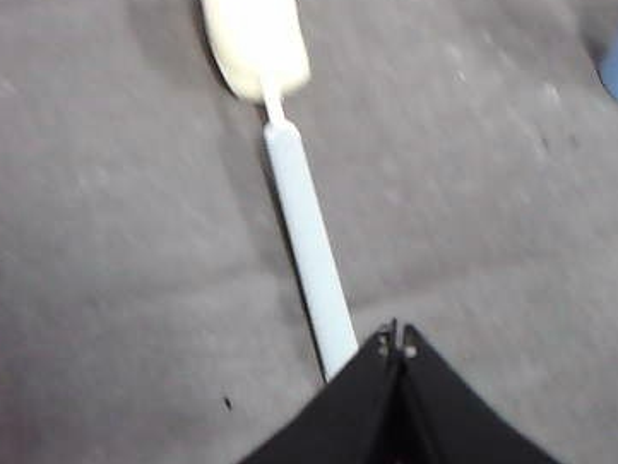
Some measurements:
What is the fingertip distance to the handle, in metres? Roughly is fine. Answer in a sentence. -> The gap between the jaw tips and the handle is about 0.27m.
